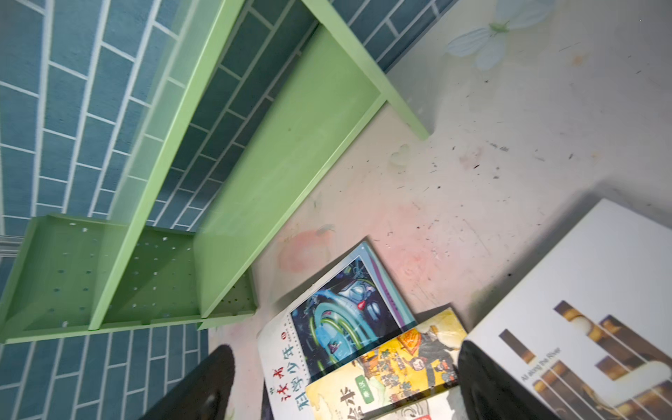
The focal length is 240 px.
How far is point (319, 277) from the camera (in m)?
0.445
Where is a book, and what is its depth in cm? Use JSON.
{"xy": [351, 311], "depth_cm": 35.1}
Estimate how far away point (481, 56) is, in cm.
32.0
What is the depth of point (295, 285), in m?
0.484
